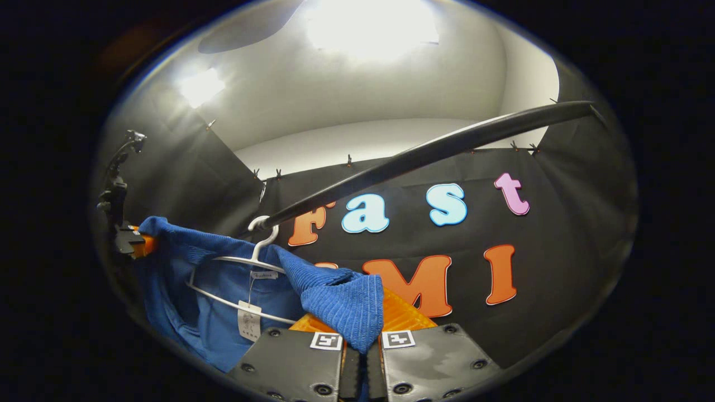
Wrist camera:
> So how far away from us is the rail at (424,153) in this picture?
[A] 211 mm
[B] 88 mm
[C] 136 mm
[C]
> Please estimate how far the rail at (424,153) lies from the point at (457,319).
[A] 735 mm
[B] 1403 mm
[A]
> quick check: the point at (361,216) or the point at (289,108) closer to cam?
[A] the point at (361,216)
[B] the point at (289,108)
[A]
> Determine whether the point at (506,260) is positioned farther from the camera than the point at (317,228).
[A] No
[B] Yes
[A]
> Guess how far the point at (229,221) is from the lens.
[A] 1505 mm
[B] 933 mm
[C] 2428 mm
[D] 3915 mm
[B]
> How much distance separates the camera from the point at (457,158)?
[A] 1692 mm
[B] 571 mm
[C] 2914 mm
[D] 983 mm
[D]
